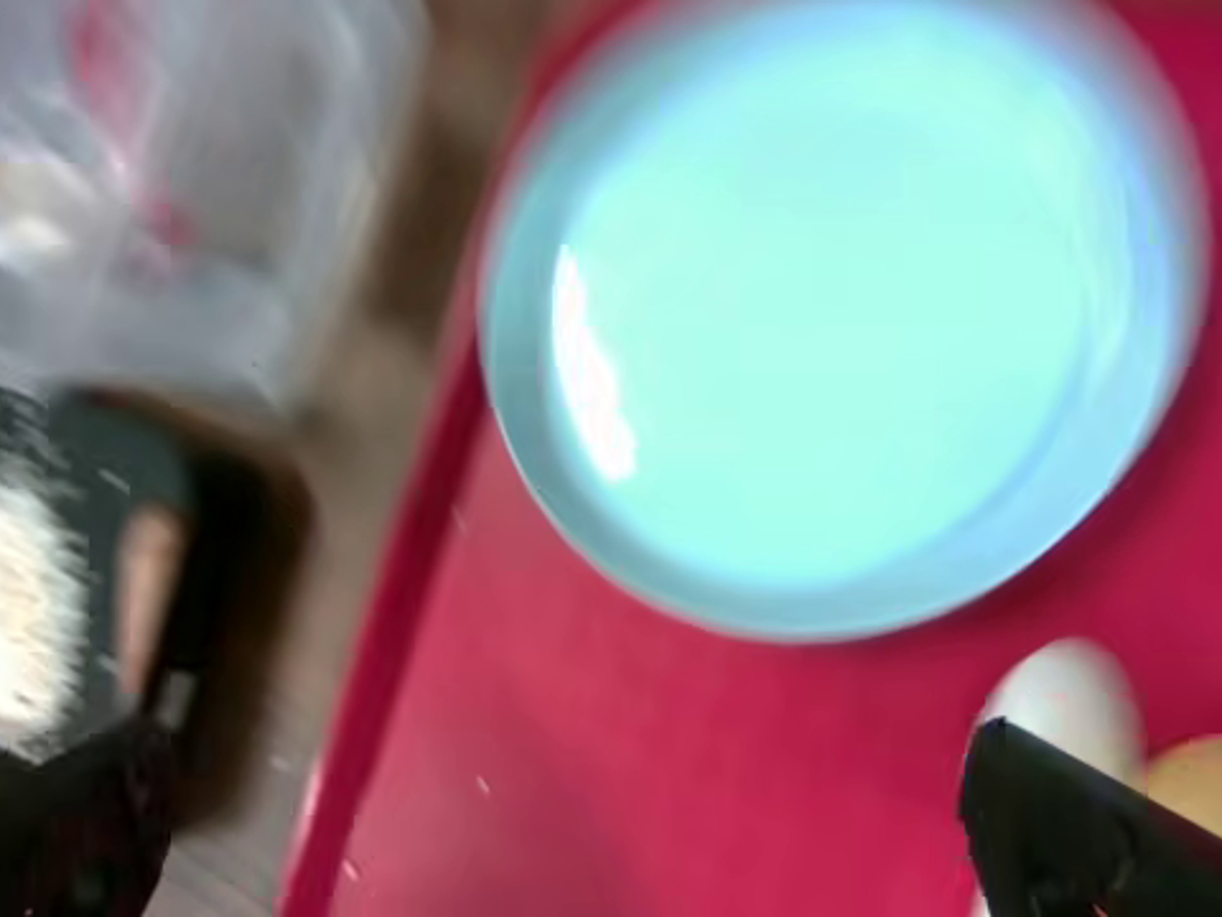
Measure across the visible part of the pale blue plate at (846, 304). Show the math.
True span: about 19.2 cm
Edge pixels: (484, 320), (1200, 320)
Apparent span = 1200 - 484 = 716 px
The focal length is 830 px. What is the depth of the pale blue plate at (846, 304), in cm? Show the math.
Depth = focal length * true span / apparent span = 830 * 19.2 / 716 = 22.3 cm
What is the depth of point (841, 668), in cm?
23.4
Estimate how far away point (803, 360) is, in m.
0.243
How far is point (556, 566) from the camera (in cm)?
27.0
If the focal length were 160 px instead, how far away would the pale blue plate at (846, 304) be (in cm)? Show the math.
Depth = focal length * true span / apparent span = 160 * 19.2 / 716 = 4.3 cm
